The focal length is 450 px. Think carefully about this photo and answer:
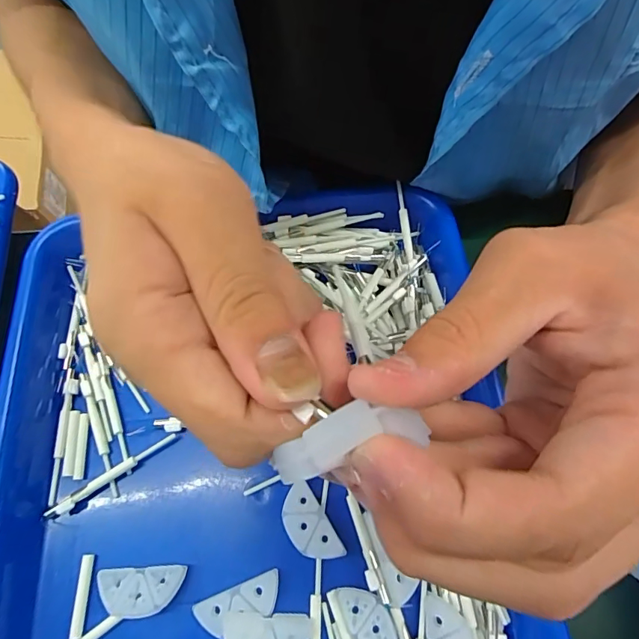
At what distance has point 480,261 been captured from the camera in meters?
0.135

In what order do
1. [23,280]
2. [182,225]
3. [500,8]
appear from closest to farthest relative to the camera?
[182,225] → [500,8] → [23,280]

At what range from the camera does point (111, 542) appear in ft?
0.728

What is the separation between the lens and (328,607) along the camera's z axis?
206 millimetres

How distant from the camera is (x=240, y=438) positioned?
11.0 centimetres

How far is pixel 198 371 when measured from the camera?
112 millimetres

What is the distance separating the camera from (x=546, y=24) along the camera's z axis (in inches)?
5.76

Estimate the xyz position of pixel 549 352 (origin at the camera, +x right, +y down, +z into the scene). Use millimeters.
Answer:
(62, 9, 121)

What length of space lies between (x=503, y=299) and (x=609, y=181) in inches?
5.64

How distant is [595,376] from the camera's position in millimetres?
108

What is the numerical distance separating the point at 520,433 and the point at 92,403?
213 mm

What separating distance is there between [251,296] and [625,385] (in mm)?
89

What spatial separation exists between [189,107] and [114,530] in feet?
0.674

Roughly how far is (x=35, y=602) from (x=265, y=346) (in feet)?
0.654

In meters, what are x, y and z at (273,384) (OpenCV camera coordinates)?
(-0.011, 0.015, 0.105)

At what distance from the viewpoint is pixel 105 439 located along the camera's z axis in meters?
0.238

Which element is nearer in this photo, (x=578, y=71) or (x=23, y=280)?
(x=578, y=71)

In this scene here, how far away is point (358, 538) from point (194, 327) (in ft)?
0.492

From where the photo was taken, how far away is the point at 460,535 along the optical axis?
0.087m

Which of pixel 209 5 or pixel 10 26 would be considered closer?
pixel 209 5

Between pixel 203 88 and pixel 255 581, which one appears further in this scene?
pixel 255 581

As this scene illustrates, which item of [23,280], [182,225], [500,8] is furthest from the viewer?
[23,280]

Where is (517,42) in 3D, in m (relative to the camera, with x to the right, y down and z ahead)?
(0.068, -0.096, 0.156)
